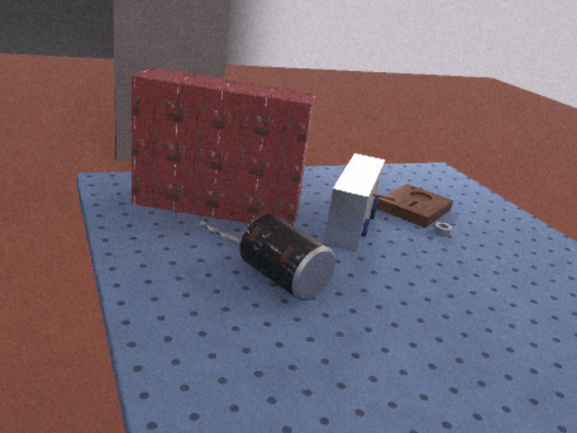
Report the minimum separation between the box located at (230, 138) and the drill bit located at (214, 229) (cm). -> 3 centimeters
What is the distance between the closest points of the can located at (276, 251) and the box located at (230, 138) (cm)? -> 8 centimeters
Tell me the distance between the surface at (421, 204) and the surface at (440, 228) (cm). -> 8 centimeters
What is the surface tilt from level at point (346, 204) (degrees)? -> 90 degrees
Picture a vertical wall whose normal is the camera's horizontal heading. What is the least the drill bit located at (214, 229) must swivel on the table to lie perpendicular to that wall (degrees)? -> 57 degrees
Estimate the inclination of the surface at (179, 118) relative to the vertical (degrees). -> 0 degrees
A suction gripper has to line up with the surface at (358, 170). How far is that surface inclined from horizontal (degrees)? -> 0 degrees
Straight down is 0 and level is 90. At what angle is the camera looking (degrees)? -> 65 degrees
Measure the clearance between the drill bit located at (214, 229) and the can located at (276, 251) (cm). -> 3 centimeters
